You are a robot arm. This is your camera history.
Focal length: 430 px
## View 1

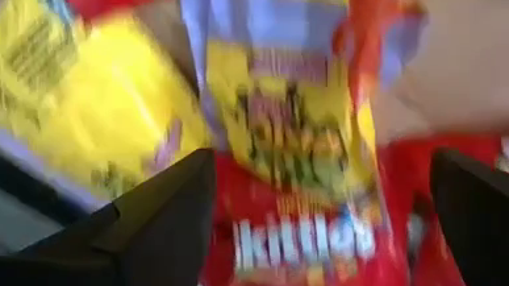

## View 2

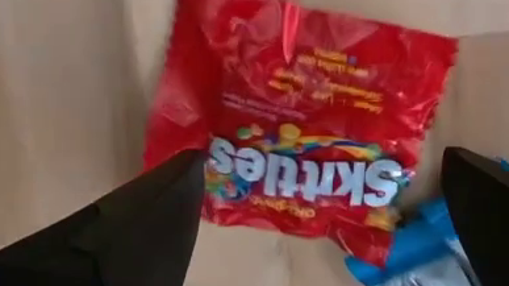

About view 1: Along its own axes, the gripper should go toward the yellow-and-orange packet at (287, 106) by 1.1 centimetres to the left and 1.0 centimetres up.
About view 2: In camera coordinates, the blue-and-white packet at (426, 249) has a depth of 12.6 centimetres.
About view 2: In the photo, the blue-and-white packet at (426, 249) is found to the right of the gripper.
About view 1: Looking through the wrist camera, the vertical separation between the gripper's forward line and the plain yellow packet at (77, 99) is 0.7 centimetres up.
